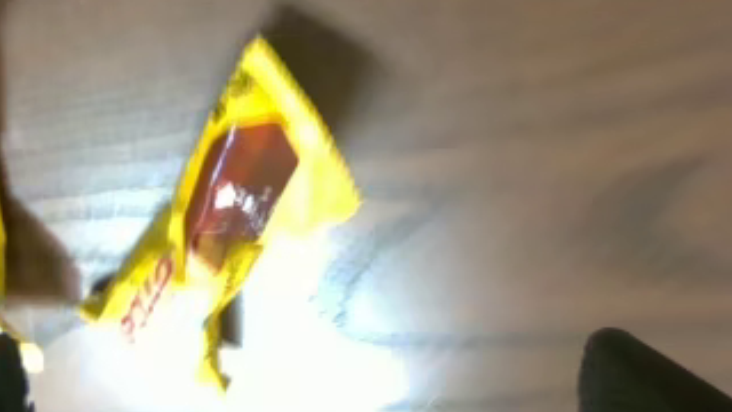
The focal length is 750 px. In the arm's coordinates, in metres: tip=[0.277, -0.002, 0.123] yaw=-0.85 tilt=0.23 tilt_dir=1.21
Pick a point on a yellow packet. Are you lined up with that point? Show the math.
Yellow packet: at (266, 188)
Going straight down, the gripper lands at: (339, 165)
Offset right in the picture: about -0.020 m
Offset up in the picture: about -0.008 m
Picture right, in the arm's axes = (cos(yaw), sin(yaw)) = (cos(-0.85), sin(-0.85)) = (0.660, -0.751)
Picture up, in the arm's axes = (-sin(yaw), cos(yaw)) = (0.751, 0.660)
Move = offset right * picture right + offset up * picture up = -0.020 * (0.660, -0.751) + (-0.008) * (0.751, 0.660) = (-0.019, 0.010) m
New position = tip + move = (0.277, -0.002) + (-0.019, 0.010) = (0.258, 0.008) m
Length of the move = sqrt((-0.019)^2 + 0.010^2) = 0.021 m
Lined up (within 0.02 m)? 0.021 >= 0.02, so no
